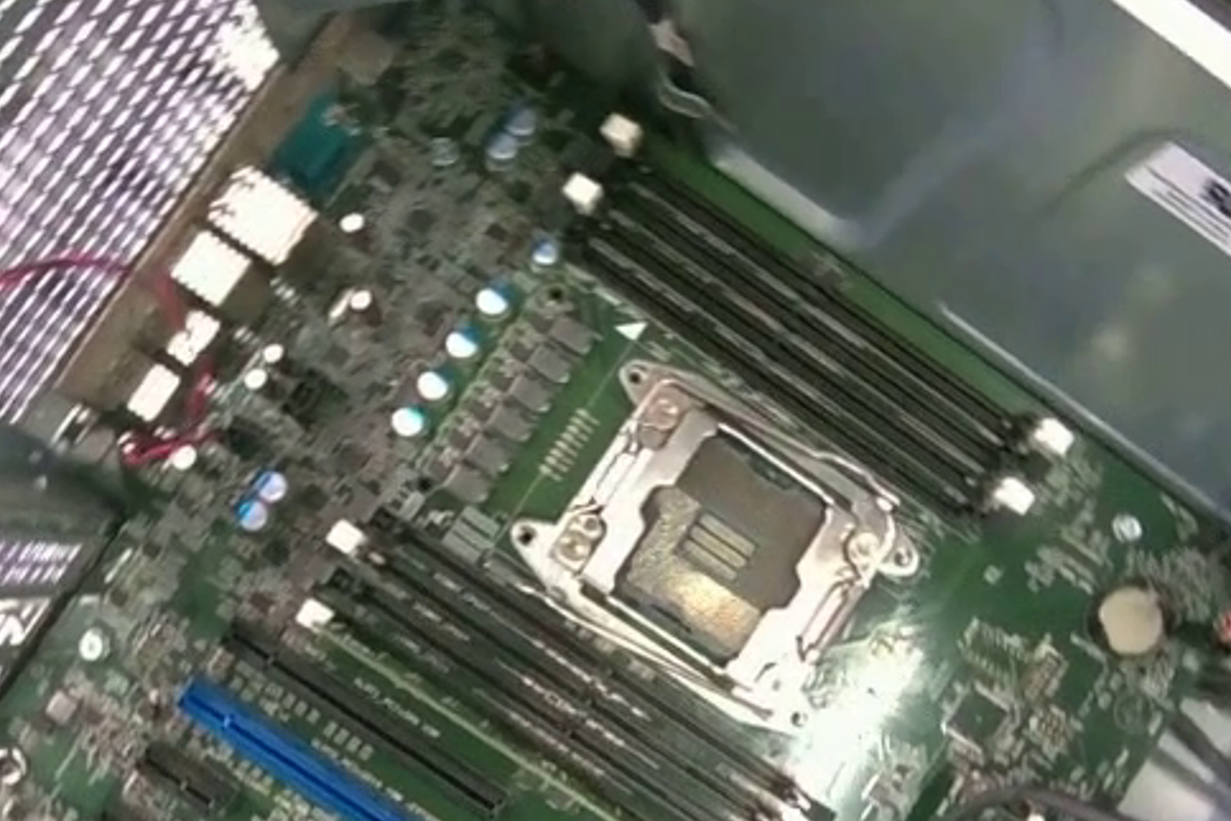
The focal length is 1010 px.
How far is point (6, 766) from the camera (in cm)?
27.9
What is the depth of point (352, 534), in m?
0.27
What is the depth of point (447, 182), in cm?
29.2
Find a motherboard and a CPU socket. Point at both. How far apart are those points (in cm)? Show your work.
Motherboard: at (579, 546), depth: about 28.7 cm
CPU socket: at (722, 546), depth: about 29.3 cm
Difference across the image: about 4.1 cm
Depth difference = 29.3 - 28.7 = 0.6 cm
Distance = sqrt(difference across the image^2 + depth difference^2) = sqrt(4.1^2 + 0.6^2) = 4.1 cm
